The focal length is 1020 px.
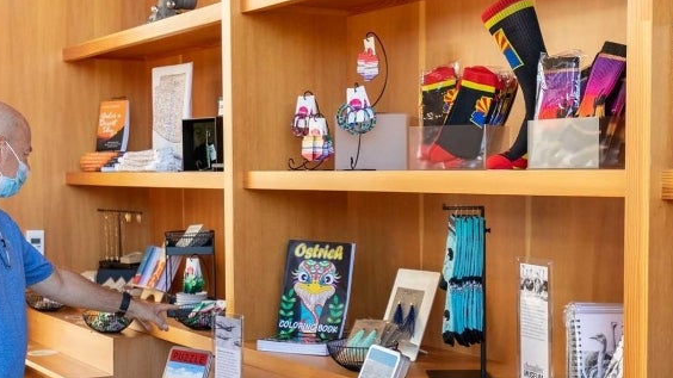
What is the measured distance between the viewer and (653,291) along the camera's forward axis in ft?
6.33

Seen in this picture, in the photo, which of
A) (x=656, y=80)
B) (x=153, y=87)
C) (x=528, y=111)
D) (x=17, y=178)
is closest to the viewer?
(x=656, y=80)

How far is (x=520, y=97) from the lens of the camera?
8.98 feet

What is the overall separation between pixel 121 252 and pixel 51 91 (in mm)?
816

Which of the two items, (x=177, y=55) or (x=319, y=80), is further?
(x=177, y=55)

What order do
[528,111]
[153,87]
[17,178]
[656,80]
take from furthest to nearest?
[153,87], [17,178], [528,111], [656,80]

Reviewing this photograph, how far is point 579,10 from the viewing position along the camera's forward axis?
255 cm

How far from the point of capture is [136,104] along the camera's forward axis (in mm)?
4842

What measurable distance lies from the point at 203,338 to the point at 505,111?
53.0 inches

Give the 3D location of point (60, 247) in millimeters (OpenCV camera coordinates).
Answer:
(-1287, 273, 4696)

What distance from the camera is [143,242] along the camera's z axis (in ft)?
15.8

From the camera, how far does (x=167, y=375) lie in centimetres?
301

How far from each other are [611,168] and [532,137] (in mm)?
221

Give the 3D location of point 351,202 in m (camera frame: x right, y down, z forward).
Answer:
(0.05, 0.04, 3.40)

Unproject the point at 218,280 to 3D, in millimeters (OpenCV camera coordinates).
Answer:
(-488, 382, 4223)

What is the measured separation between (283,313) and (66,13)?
2.17 meters

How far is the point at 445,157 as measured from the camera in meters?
2.53

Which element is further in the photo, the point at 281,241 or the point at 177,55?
the point at 177,55

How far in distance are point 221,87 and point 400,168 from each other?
1.40 meters

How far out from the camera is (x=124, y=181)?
4.15 meters

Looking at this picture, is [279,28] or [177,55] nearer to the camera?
[279,28]

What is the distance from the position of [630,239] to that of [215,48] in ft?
8.35

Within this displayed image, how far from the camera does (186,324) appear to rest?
3.53 m
